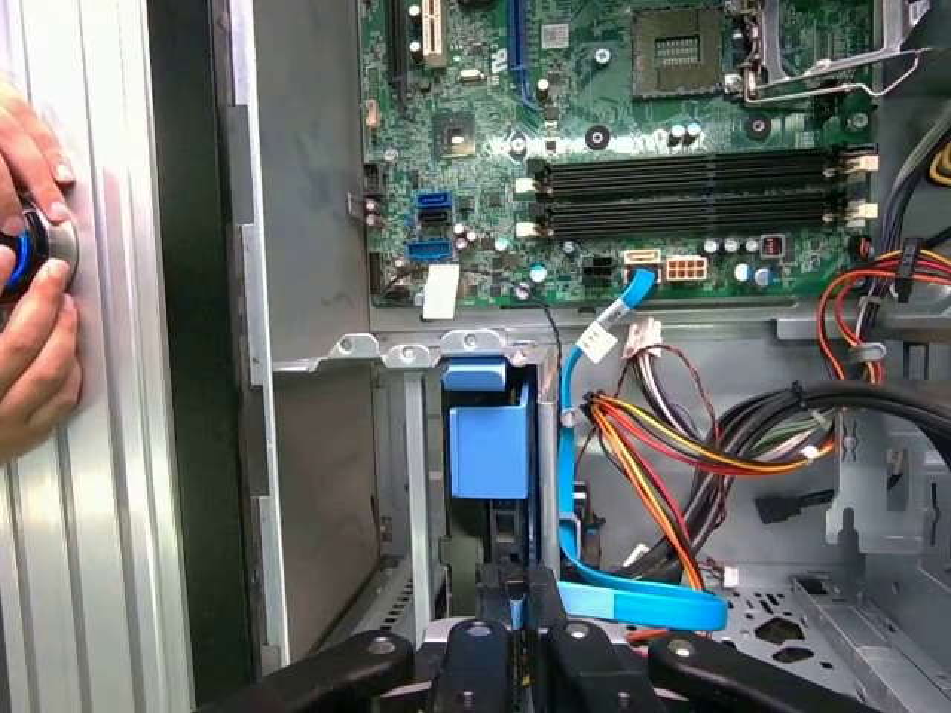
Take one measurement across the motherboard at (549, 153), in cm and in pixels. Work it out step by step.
True size: about 23.8 cm
Edge pixels: (364, 153), (872, 153)
Size in pixels = 872 - 364 = 508 px
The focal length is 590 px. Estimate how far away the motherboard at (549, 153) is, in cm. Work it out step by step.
Distance from the camera = focal length * true size / size in pixels = 590 * 23.8 / 508 = 27.6 cm
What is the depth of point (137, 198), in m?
0.346
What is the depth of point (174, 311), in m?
0.158
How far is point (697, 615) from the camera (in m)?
0.159
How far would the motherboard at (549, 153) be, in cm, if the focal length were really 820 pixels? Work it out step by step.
Distance from the camera = focal length * true size / size in pixels = 820 * 23.8 / 508 = 38.4 cm
